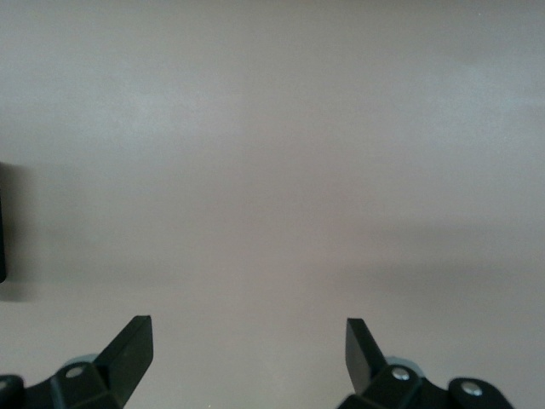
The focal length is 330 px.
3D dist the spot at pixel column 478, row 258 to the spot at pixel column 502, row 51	33.7 cm
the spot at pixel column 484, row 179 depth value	54.3 cm
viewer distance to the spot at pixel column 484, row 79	51.9 cm
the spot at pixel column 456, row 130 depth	53.3 cm
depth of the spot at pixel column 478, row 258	56.3 cm
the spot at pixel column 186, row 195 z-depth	56.7 cm
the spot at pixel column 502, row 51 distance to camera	51.2 cm
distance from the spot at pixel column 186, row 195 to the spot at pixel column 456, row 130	46.1 cm
